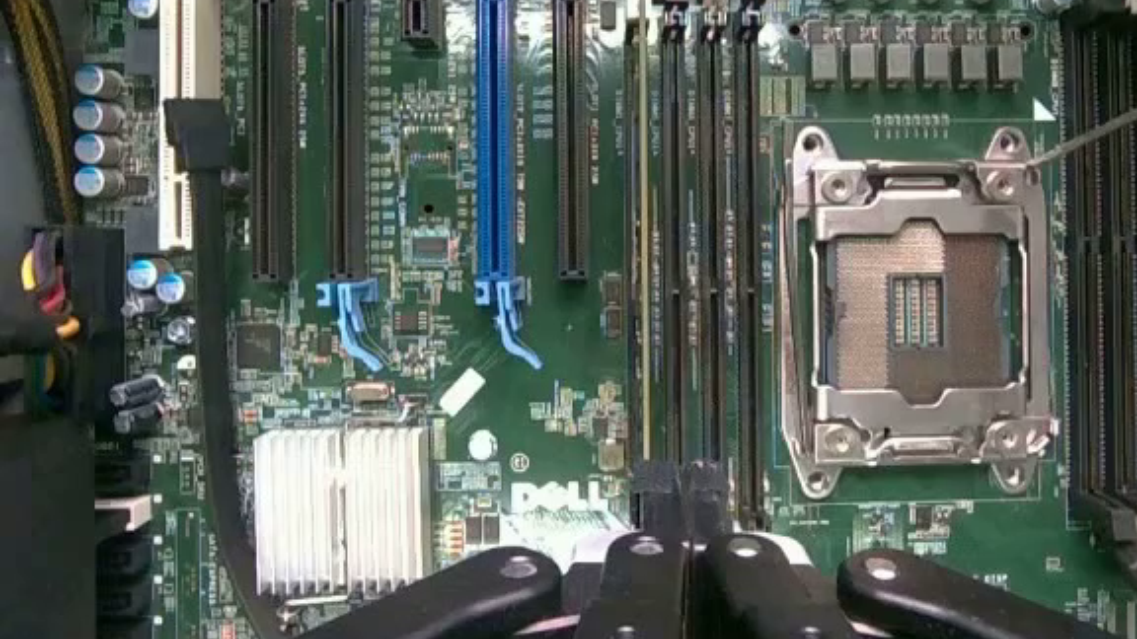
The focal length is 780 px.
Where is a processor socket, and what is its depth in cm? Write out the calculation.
Location: (914, 340)
Edges: (910, 161), (919, 463)
Size in pixels = √((919 − 910)² + (463 − 161)²) = 302 px
True size ≈ 8.3 cm
Depth = focal length × true size ÷ size in pixels = 780 × 8.3 ÷ 302 = 21.4 cm
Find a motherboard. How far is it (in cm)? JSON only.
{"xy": [642, 111], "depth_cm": 21.4}
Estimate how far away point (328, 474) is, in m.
0.205
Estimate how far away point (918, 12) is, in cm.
22.0
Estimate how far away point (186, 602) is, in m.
0.212
